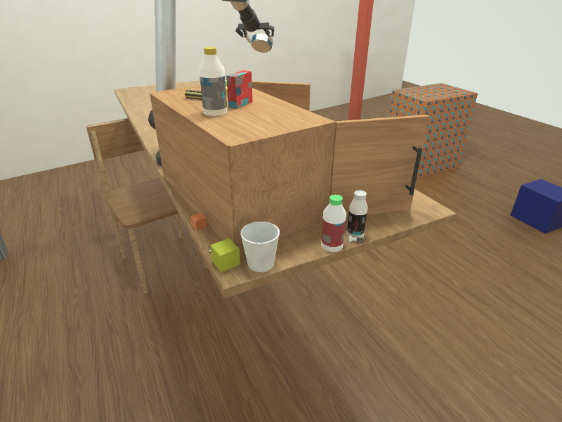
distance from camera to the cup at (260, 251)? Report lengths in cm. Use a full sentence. Looking through the camera, the cup at (260, 251) is about 86.3 cm away.
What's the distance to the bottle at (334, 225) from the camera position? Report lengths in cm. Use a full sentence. Judging by eye, the bottle at (334, 225) is 93.3 cm from the camera.
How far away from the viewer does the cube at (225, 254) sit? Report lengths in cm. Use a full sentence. The camera sees the cube at (225, 254) at a depth of 88.7 cm.
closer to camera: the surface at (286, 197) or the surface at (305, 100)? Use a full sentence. The nearer to the camera, of the surface at (286, 197) and the surface at (305, 100), is the surface at (286, 197).
